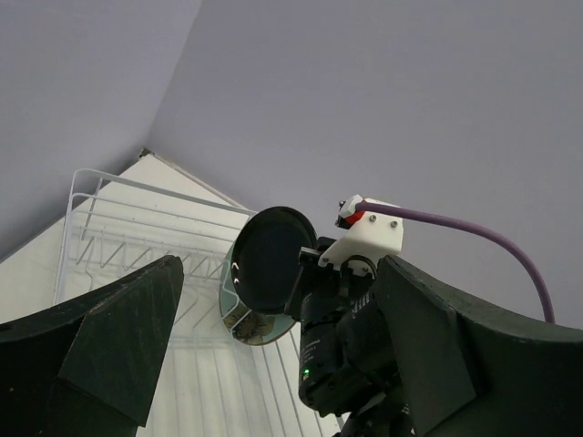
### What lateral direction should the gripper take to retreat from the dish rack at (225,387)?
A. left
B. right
B

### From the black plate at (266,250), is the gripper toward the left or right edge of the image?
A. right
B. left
A

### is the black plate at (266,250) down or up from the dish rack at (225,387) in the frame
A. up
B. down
A

